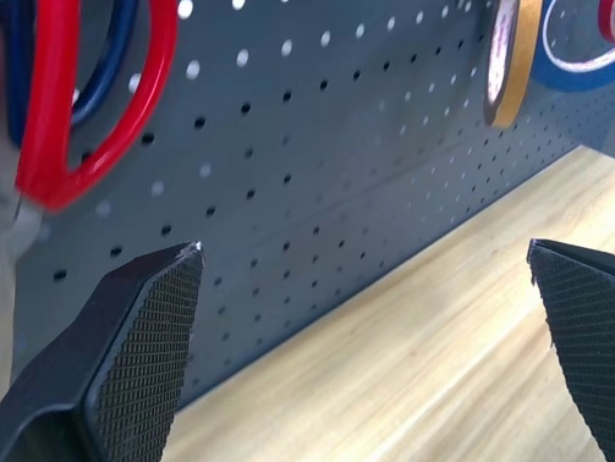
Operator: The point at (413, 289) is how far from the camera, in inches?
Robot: 14.9 inches
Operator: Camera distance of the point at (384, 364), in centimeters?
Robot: 32.4 centimeters
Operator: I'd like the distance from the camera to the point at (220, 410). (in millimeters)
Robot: 301 millimeters
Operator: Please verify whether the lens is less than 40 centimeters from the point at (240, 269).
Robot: yes
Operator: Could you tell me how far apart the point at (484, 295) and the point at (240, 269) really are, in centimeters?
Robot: 20.6 centimeters
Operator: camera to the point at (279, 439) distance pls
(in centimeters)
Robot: 28.6 centimeters
